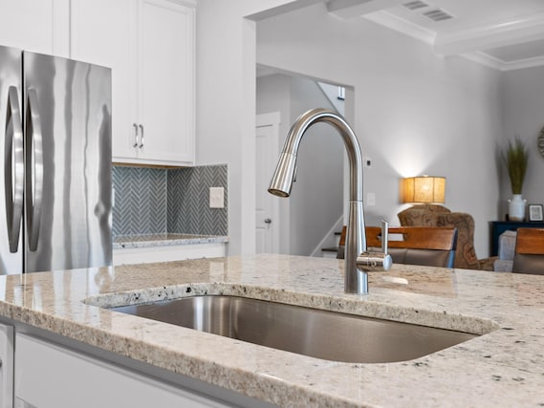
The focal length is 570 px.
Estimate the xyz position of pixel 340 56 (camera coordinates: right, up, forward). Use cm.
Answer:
(60, 128, 499)

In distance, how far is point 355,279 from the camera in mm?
1173

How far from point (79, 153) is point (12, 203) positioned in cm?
42

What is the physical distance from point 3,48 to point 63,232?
33.3 inches

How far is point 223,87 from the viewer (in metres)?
3.47

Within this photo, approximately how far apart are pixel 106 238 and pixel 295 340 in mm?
1824

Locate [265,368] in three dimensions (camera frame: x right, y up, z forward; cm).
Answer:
(-1, -19, 65)

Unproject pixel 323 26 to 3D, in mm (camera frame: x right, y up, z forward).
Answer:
(434, 1497, 4826)

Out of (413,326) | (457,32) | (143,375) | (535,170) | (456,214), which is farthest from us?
(535,170)

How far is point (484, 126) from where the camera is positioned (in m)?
7.35

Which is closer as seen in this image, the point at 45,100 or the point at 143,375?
the point at 143,375

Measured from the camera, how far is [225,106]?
3.46 meters

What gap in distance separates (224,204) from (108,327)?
2609 mm

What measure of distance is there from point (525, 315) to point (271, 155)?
16.8 feet

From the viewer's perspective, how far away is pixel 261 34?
14.0 feet

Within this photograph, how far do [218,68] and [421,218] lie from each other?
2426mm

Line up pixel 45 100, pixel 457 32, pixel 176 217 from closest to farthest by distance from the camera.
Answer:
pixel 45 100 → pixel 176 217 → pixel 457 32

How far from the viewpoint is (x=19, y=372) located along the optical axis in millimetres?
1067

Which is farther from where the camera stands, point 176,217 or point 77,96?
point 176,217

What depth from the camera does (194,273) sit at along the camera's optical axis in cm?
151

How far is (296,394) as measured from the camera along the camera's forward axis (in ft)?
1.94

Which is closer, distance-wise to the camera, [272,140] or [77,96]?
[77,96]

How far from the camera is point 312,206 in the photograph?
243 inches
